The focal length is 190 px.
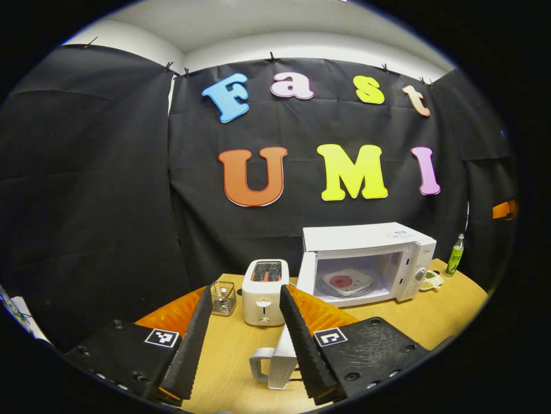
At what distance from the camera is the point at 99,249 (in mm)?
409

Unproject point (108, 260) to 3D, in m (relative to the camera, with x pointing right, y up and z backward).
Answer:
(-0.602, -0.225, -0.434)

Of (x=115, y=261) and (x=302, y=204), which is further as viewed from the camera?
(x=302, y=204)

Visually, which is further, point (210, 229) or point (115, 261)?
point (210, 229)

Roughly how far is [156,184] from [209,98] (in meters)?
0.573

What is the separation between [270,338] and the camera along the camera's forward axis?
0.348 meters

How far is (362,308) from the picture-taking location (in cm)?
43.3

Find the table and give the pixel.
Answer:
(401, 315)

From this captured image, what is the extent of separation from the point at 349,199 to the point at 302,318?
2.502ft

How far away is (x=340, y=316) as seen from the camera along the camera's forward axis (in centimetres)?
8.9

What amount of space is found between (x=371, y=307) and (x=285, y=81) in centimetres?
114.5

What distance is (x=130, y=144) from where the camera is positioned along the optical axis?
52.7 cm

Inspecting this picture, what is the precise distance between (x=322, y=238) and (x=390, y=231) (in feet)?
0.788

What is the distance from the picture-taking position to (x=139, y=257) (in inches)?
21.66

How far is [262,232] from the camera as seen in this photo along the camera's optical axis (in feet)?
2.531

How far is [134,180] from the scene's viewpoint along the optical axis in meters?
0.552

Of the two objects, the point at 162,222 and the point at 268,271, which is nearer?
the point at 268,271

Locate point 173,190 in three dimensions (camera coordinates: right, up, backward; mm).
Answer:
(-460, 87, -739)
